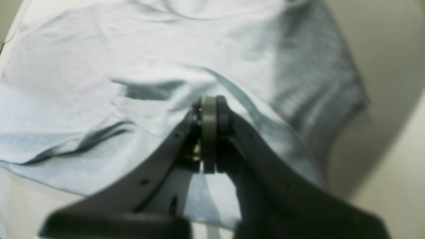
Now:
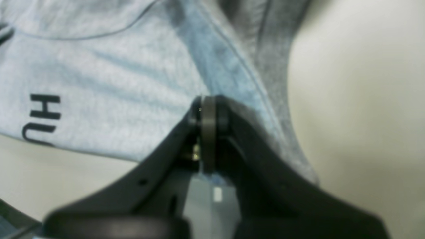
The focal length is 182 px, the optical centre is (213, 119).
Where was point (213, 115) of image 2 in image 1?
moved
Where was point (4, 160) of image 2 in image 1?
out of view
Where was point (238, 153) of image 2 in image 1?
on the gripper
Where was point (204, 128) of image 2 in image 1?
moved
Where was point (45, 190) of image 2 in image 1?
out of view
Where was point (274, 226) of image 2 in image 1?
on the gripper
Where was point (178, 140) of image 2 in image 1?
on the gripper
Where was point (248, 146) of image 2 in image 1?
on the gripper
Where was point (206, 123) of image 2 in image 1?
moved
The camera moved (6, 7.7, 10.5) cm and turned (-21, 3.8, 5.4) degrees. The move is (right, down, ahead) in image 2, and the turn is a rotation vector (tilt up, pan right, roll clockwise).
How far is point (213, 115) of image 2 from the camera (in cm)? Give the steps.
Same point in image 1: it moved, so can't triangulate
Estimated depth ≈ 9.3 cm
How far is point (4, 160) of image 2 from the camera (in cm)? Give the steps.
Same point in image 1: out of view, so can't triangulate
Estimated depth ≈ 17.2 cm
